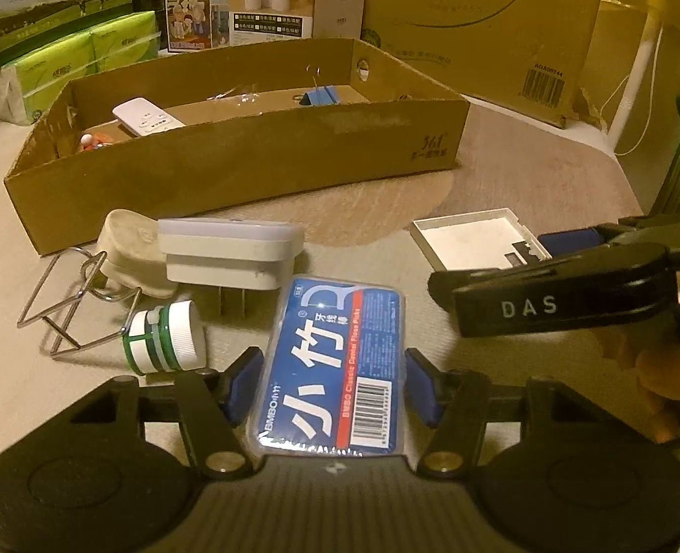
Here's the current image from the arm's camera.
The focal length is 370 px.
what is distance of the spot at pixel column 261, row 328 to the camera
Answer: 0.180 metres
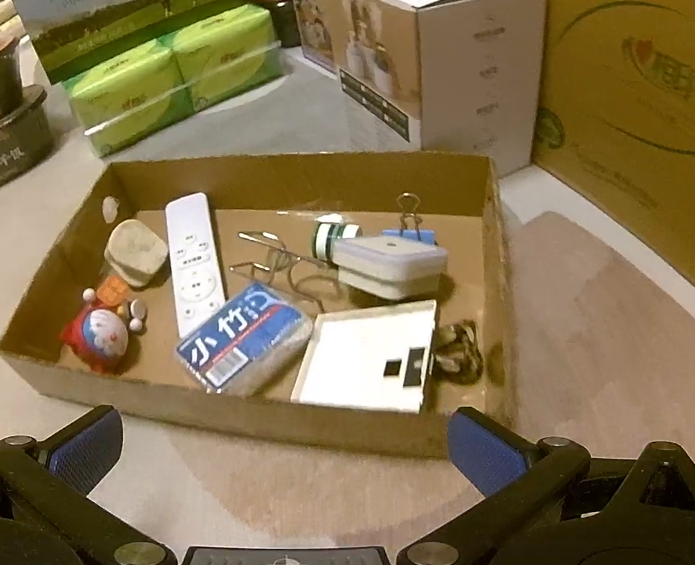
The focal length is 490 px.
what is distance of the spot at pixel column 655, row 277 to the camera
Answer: 0.352 metres
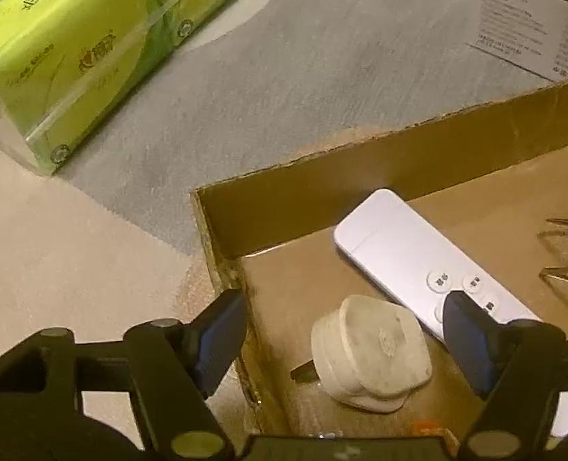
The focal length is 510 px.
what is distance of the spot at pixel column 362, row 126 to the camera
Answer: 0.294 metres
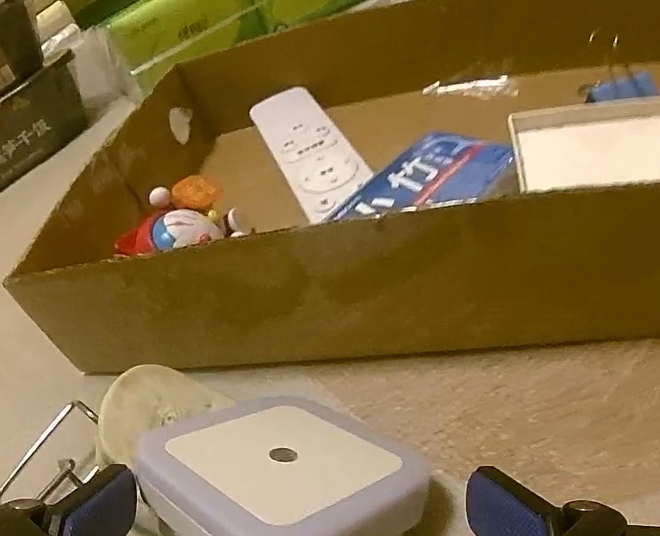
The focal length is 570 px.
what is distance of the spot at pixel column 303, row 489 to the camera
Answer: 0.117 metres
